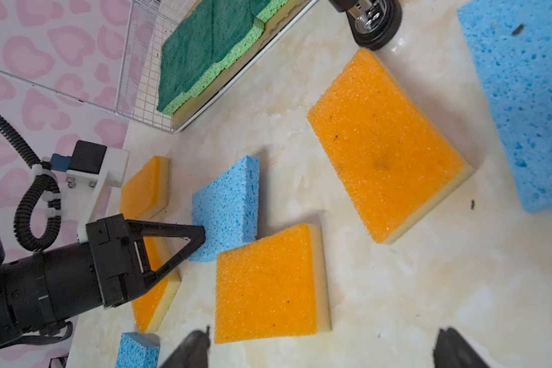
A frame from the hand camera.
Scanning the image like a line of Arabic text, which would you come to first, the orange sponge at x=400, y=167 or the light blue sponge at x=138, y=356? the orange sponge
An arrow drawn on the photo from the orange sponge at x=400, y=167 to the light blue sponge at x=138, y=356 points which way horizontally, left or right? left
If depth is the z coordinate along the optical axis, pointing away from the lens, is the depth of the orange sponge at x=400, y=167 lower than that of the light blue sponge at x=138, y=356? yes
